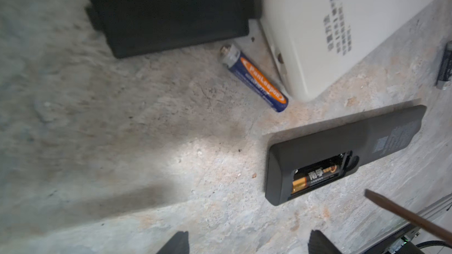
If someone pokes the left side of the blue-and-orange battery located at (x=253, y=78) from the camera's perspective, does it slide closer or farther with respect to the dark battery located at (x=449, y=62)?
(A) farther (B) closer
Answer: B
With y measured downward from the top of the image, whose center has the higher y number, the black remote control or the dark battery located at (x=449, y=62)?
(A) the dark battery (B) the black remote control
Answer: B
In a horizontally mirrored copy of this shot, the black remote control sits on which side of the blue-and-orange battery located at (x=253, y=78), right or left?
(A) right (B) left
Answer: B
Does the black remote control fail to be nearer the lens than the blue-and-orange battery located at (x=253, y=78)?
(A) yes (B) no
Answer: A
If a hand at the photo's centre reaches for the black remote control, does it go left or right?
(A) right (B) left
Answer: A
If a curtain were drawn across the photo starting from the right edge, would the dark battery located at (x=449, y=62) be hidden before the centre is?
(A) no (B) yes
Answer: B
